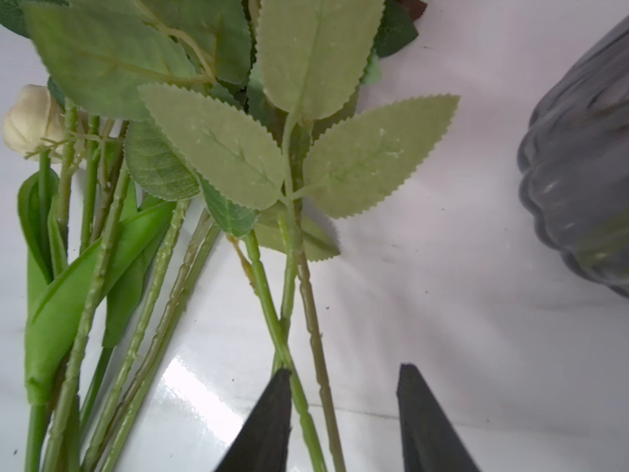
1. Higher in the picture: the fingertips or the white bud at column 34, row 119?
The white bud at column 34, row 119 is higher in the picture.
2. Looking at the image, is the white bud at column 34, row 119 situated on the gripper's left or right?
My answer: left.
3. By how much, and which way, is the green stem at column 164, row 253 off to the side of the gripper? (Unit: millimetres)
Best guess: 91 mm to the left.
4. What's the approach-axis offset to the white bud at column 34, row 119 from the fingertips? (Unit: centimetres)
About 11.0 cm.
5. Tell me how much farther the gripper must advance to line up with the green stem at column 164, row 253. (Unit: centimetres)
7.0 cm or so.
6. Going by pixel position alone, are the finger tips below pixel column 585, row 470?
No.
